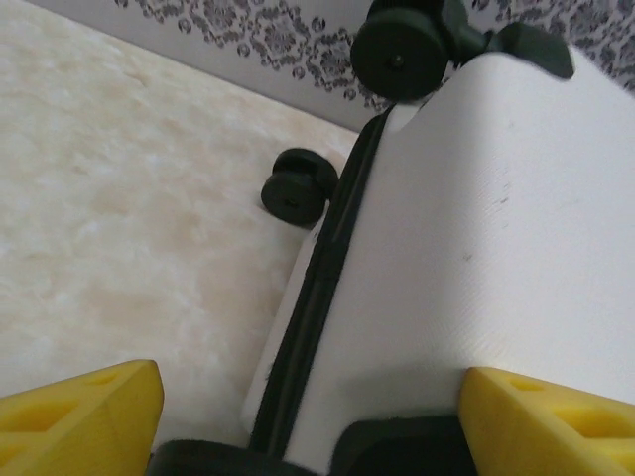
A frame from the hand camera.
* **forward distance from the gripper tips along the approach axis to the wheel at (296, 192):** 24.3 cm.
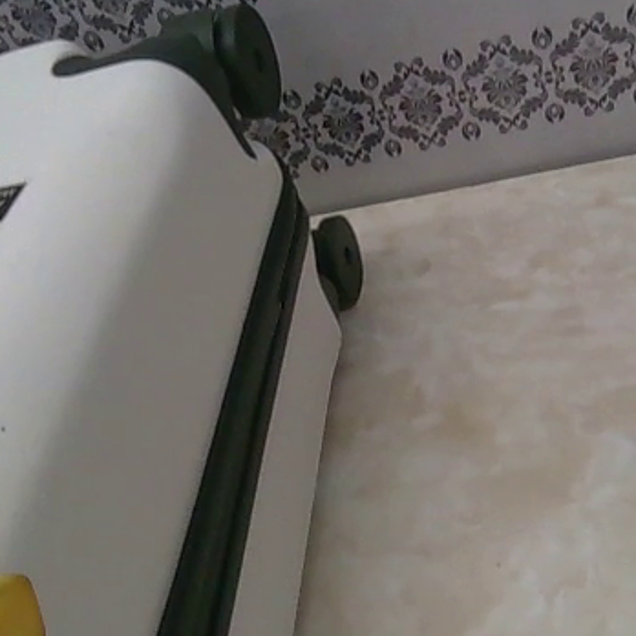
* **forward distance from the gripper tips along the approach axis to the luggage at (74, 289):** 14.2 cm.
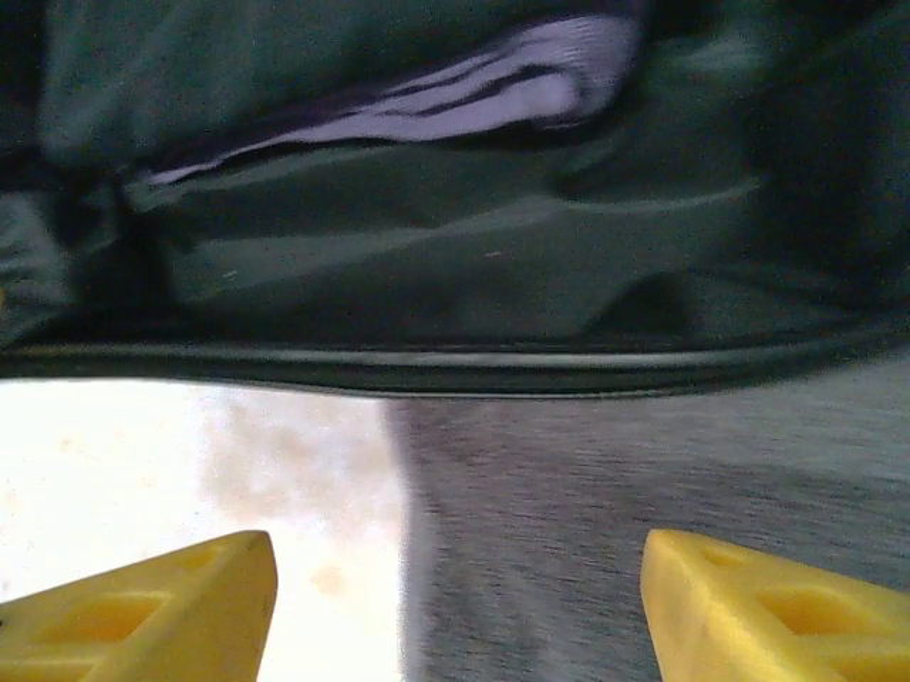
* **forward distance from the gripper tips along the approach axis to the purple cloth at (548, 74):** 9.0 cm.
